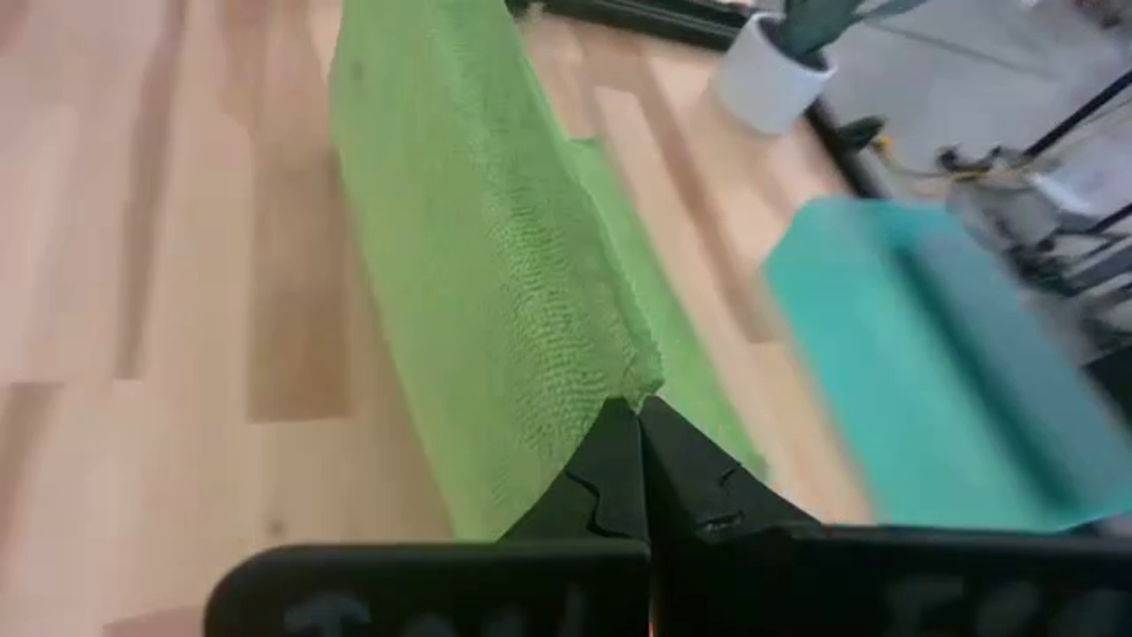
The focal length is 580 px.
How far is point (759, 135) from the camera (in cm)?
57.8
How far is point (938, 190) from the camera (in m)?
2.703
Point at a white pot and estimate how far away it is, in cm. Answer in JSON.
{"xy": [768, 87], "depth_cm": 54.4}
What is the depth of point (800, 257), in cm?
42.6
